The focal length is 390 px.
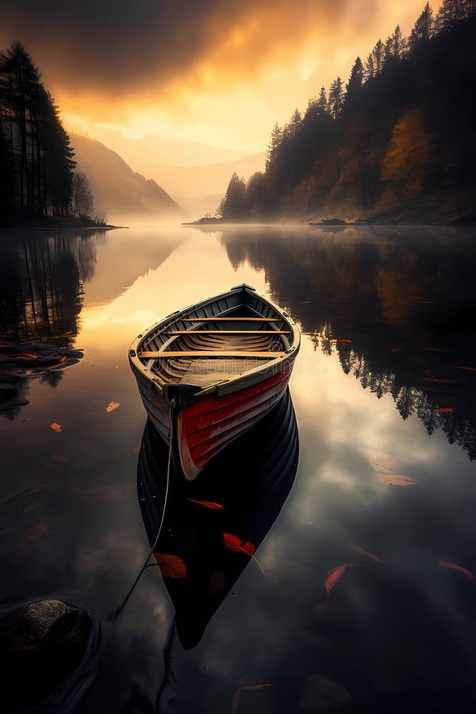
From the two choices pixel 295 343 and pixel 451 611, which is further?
pixel 295 343

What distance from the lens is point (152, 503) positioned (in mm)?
4426

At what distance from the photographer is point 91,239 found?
5203 cm

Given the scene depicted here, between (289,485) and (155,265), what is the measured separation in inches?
1019

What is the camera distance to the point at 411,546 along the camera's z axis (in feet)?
12.5

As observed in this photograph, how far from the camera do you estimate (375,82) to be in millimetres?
78500

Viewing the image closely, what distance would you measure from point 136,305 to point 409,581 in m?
13.7

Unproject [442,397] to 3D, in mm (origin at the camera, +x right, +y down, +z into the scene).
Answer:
(3732, 746, 7043)

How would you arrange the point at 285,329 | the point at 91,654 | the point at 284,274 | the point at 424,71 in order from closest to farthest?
1. the point at 91,654
2. the point at 285,329
3. the point at 284,274
4. the point at 424,71

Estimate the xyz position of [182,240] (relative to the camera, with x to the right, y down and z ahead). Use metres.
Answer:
(-8.29, -17.48, 57.97)

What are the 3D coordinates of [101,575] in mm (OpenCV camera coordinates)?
(-1214, 1950, 3439)

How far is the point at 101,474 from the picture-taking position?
4938 mm

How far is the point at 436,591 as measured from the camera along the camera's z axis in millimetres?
3309

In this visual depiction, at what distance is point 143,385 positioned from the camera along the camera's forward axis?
15.6 ft

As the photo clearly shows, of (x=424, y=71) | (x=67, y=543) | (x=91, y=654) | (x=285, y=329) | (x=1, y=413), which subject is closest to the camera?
(x=91, y=654)

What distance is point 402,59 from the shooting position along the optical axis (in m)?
77.0

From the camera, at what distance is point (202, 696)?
2535 mm

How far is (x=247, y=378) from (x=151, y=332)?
10.1 feet

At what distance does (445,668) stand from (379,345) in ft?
27.1

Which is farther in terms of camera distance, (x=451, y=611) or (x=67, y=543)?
(x=67, y=543)

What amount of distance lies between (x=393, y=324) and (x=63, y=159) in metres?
61.0

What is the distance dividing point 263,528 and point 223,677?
1.51 m

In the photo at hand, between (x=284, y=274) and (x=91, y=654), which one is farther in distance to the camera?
(x=284, y=274)
